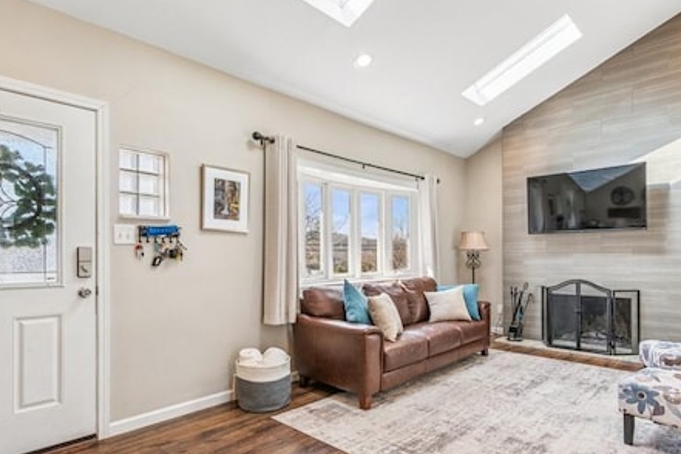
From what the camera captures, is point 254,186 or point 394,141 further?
point 394,141

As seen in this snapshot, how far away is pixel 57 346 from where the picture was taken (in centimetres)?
245

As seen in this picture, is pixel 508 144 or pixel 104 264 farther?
pixel 508 144

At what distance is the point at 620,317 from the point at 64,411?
5263 millimetres

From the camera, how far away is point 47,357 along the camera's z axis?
241 cm

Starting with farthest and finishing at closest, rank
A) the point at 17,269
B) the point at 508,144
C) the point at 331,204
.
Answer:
the point at 508,144 > the point at 331,204 > the point at 17,269

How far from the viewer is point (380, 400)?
3141 mm

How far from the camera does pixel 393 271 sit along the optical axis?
507 cm

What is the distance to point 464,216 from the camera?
241 inches

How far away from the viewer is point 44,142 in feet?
8.18

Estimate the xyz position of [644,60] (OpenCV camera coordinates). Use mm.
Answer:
(3330, -1794, 4679)

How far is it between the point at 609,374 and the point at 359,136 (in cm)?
336

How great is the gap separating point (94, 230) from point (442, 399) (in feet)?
8.88

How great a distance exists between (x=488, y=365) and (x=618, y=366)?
129 centimetres

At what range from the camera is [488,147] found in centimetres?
604

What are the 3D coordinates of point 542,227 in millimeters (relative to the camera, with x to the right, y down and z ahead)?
(2505, 25, 5147)

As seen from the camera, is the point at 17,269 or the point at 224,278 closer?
the point at 17,269

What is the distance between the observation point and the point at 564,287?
198 inches

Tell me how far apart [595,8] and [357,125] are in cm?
237

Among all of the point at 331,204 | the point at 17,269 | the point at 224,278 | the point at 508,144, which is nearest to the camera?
the point at 17,269

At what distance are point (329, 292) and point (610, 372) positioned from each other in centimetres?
277

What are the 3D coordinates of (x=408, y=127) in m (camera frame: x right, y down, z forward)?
(0.79, -1.12, 4.92)

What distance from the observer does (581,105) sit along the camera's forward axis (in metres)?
5.08
